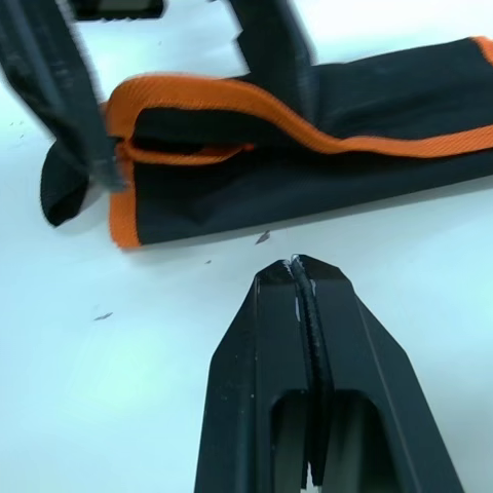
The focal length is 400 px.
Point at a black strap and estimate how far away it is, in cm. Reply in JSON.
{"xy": [64, 189], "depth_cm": 15.6}
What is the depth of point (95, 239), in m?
0.156
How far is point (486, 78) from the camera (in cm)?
16.0
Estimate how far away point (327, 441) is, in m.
0.061
